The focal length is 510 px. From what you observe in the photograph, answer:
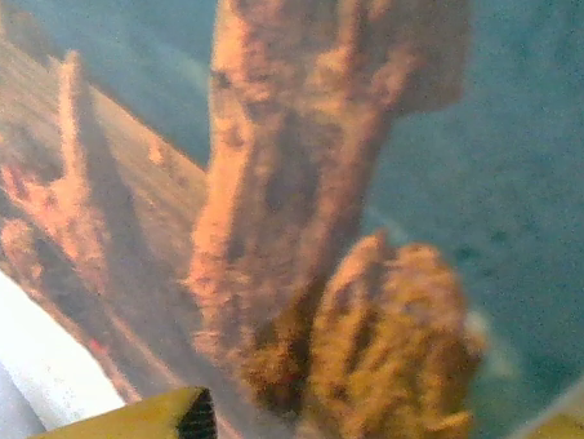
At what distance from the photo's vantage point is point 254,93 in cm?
6.9

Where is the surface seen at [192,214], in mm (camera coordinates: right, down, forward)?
(-18, -1, 92)

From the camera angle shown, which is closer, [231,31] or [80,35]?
[231,31]

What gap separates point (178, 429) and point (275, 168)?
0.128 ft

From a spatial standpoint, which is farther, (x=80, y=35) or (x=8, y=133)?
(x=8, y=133)

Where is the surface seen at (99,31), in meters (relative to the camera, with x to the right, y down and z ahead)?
(-0.031, -0.031, 0.084)

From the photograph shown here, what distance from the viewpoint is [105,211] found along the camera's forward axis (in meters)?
0.111

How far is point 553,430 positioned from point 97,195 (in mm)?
94

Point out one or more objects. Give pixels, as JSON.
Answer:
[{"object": "teal-covered book", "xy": [337, 163]}]

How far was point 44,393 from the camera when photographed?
33.8 cm

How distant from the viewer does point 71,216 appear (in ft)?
0.400

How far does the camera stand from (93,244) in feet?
0.399

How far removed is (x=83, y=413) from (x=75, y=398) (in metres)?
0.019

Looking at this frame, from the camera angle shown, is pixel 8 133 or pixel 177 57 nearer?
pixel 177 57

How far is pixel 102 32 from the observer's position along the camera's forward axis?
0.084 m

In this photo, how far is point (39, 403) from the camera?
1.240 ft

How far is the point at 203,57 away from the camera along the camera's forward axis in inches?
2.90

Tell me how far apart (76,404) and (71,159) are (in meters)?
0.234
